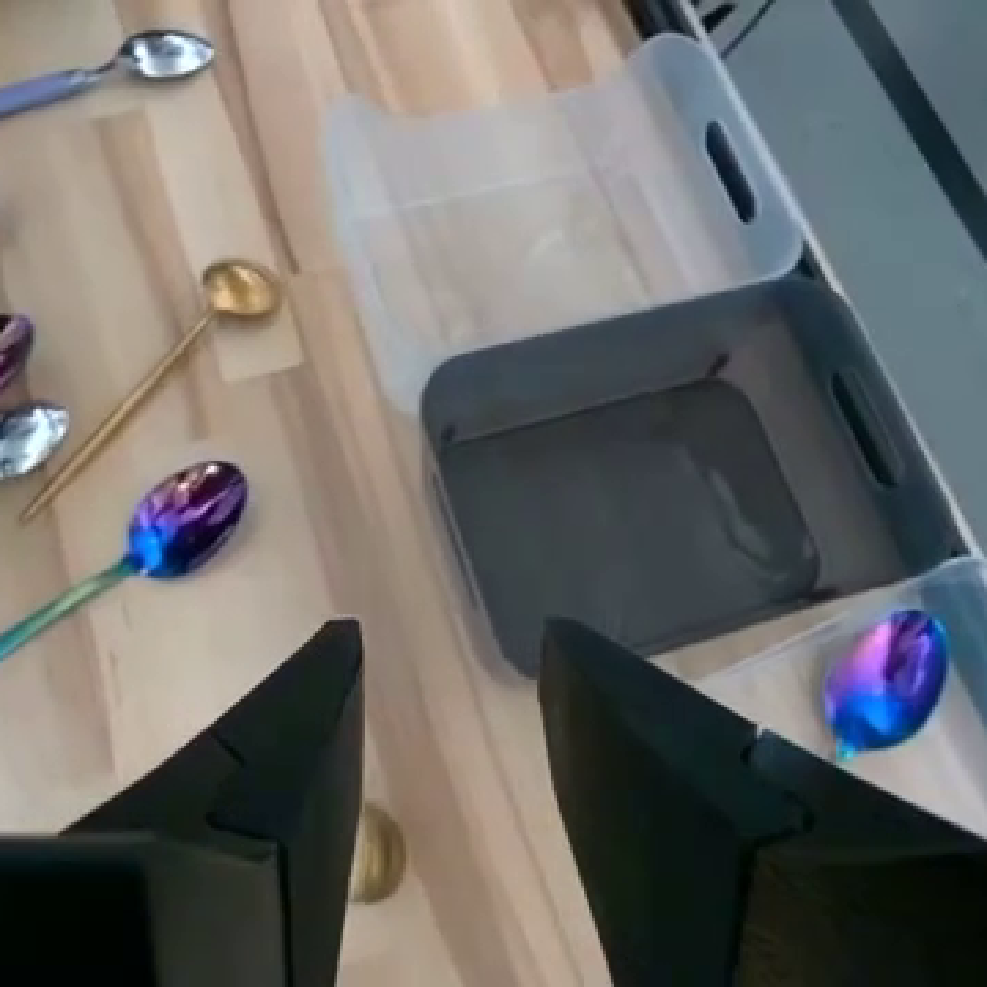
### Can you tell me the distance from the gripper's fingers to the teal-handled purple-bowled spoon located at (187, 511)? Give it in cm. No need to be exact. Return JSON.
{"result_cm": 30}

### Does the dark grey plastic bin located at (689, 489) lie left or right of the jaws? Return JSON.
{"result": "right"}

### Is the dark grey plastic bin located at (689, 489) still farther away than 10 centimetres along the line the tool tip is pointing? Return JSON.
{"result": true}

